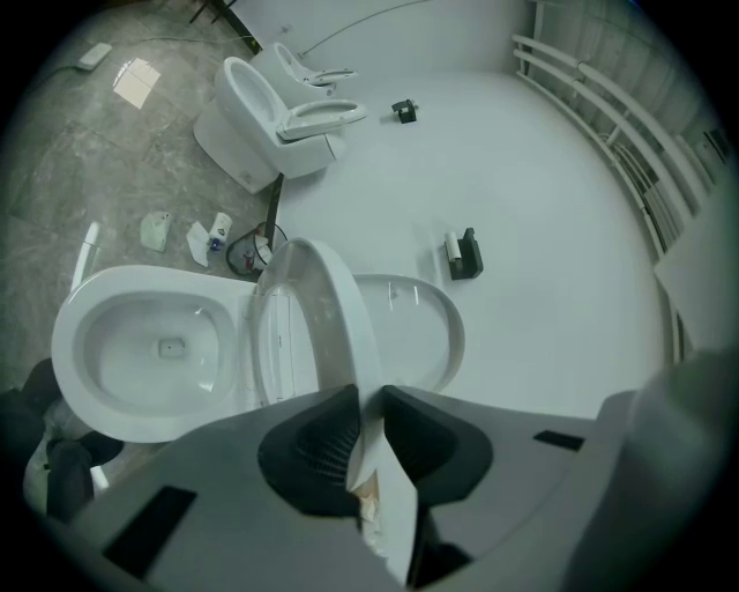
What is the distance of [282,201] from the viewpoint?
103.0 centimetres

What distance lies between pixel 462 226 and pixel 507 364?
602mm

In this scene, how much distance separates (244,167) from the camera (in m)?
0.727

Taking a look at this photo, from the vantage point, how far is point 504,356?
1.832 ft

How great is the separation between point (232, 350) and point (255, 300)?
0.491 ft

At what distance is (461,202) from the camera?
2.301 ft

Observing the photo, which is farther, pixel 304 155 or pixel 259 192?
pixel 259 192

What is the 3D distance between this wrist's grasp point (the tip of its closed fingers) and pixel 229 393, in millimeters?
457

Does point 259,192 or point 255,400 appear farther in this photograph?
point 259,192

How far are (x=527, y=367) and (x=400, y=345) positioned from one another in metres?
0.547

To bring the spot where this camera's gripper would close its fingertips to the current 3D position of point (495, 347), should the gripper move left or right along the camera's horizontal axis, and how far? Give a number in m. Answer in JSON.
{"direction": "right", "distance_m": 0.471}

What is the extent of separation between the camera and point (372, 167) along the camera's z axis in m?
0.876

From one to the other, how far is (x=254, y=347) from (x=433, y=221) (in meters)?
0.829

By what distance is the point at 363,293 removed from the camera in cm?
50.3

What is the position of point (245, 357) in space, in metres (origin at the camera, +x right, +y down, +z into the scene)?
(-0.330, 0.153, 0.392)

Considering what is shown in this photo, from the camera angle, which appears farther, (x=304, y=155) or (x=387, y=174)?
(x=387, y=174)

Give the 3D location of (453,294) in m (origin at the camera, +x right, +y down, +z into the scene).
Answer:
(0.327, -0.022, 0.654)

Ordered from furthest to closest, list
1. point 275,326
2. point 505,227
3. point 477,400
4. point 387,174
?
point 387,174
point 505,227
point 477,400
point 275,326

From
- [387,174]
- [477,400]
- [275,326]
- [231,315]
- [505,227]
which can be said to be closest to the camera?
[231,315]

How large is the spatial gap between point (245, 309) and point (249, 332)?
0.209 ft

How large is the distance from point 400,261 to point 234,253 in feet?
2.668

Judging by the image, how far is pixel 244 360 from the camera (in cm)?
38.8

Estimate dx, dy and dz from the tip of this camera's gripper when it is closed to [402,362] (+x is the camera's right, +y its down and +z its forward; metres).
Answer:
(0.081, 0.122, 0.359)

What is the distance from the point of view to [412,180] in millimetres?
789

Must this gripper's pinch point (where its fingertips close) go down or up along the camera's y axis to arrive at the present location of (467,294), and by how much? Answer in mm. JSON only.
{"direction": "up", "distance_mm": 75}

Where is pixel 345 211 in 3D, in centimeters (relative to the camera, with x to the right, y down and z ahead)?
(-13.0, -47.0, 86.3)

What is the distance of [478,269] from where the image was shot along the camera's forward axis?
21.96 inches
